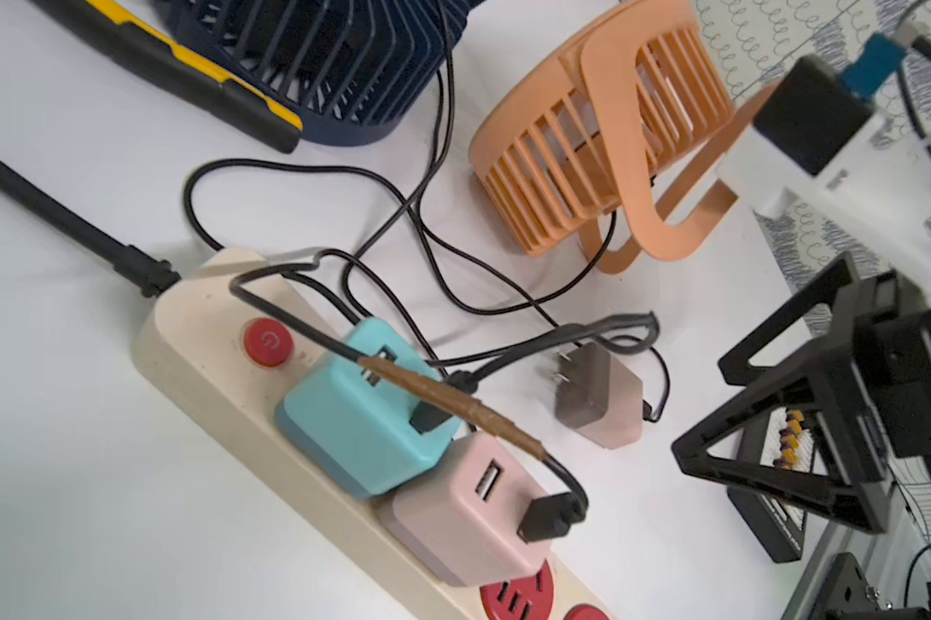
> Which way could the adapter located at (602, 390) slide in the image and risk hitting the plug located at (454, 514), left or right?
left
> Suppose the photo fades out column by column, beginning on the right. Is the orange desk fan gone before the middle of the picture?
yes
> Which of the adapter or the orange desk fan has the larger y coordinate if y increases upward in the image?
the orange desk fan
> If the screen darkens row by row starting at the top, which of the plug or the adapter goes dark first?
the adapter
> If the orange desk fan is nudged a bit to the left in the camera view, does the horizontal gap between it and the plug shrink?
yes
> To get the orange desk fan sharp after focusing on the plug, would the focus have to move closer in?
no
